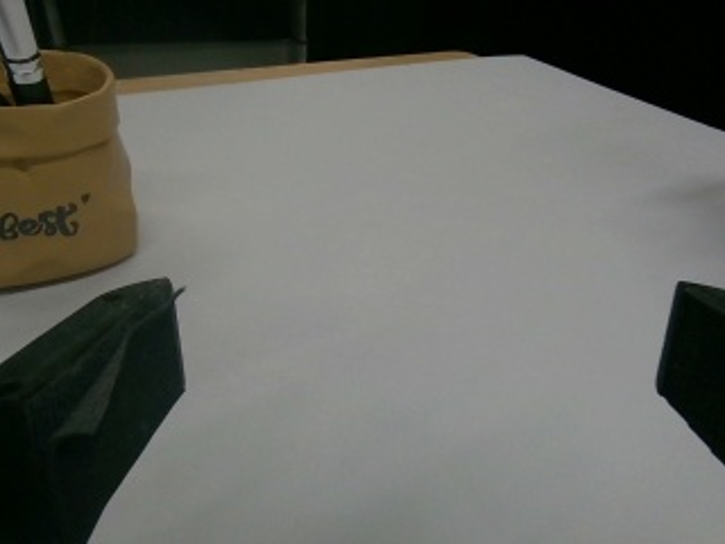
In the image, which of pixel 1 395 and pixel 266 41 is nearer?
pixel 1 395

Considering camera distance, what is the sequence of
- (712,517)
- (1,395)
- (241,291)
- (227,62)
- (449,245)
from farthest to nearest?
(227,62)
(449,245)
(241,291)
(712,517)
(1,395)

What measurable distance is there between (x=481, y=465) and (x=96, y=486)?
13.1 centimetres

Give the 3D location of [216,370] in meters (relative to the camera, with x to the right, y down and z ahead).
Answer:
(-0.055, 0.037, 0.186)

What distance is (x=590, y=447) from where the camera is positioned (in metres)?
0.176

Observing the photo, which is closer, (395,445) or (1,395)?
(1,395)

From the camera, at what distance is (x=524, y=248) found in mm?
275

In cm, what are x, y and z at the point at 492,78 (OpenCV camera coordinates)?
(14.5, -21.5, 54.1)

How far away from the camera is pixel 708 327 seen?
79mm

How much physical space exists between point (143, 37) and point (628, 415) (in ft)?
5.660

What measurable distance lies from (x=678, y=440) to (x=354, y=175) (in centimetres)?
22.6

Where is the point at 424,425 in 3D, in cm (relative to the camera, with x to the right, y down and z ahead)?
(2.2, 5.5, 17.6)

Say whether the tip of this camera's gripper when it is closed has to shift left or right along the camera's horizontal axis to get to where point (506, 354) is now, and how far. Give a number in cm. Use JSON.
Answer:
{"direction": "right", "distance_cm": 4.9}

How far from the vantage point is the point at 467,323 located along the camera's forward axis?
22.1cm

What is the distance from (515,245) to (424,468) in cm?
15.2

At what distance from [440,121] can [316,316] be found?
0.863 ft

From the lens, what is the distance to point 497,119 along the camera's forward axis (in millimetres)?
436

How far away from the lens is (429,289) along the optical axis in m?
0.237

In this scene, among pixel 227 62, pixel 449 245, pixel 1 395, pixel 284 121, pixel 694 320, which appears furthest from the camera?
pixel 227 62

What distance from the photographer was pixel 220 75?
511 mm

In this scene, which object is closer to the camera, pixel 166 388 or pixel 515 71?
pixel 166 388

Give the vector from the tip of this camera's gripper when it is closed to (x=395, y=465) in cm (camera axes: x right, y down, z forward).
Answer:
(-0.1, 5.7, 4.9)

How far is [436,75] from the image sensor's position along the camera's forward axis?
0.522 meters

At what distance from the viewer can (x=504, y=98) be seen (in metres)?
0.486

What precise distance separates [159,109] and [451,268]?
0.260m

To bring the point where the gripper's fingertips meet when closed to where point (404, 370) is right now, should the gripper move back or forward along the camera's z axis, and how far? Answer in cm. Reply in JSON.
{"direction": "forward", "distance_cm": 8.2}

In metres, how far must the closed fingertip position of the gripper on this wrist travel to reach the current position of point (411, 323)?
0.105
